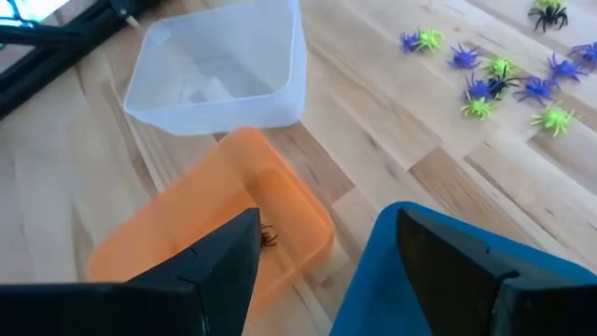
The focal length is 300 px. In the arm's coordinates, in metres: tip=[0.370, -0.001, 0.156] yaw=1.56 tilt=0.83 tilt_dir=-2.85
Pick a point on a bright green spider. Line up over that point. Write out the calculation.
Bright green spider: pixel (554, 120)
Going straight down, the gripper lands at: (369, 257)
Error right in the picture: about 0.161 m
Error up in the picture: about 0.114 m
Picture right, in the arm's axes = (cos(yaw), sin(yaw)) = (cos(1.56), sin(1.56)) = (0.011, 1.000)
Picture up, in the arm's axes = (-sin(yaw), cos(yaw)) = (-1.000, 0.011)
Move = error right * picture right + error up * picture up = 0.161 * (0.011, 1.000) + 0.114 * (-1.000, 0.011) = (-0.112, 0.162) m
Goal = tip + move = (0.370, -0.001) + (-0.112, 0.162) = (0.258, 0.161) m
Distance to move = sqrt((-0.112)^2 + 0.162^2) = 0.197 m
Lined up before moving (within 0.02 m)? 0.197 >= 0.02, so no
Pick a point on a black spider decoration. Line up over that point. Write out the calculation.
Black spider decoration: pixel (268, 239)
Going straight down, the gripper lands at: (369, 257)
Error right in the picture: about -0.098 m
Error up in the picture: about 0.027 m
Picture right, in the arm's axes = (cos(yaw), sin(yaw)) = (cos(1.56), sin(1.56)) = (0.011, 1.000)
Picture up, in the arm's axes = (-sin(yaw), cos(yaw)) = (-1.000, 0.011)
Move = error right * picture right + error up * picture up = -0.098 * (0.011, 1.000) + 0.027 * (-1.000, 0.011) = (-0.028, -0.098) m
Goal = tip + move = (0.370, -0.001) + (-0.028, -0.098) = (0.342, -0.099) m
Distance to move = sqrt((-0.028)^2 + (-0.098)^2) = 0.102 m
Lined up before moving (within 0.02 m)? 0.102 >= 0.02, so no
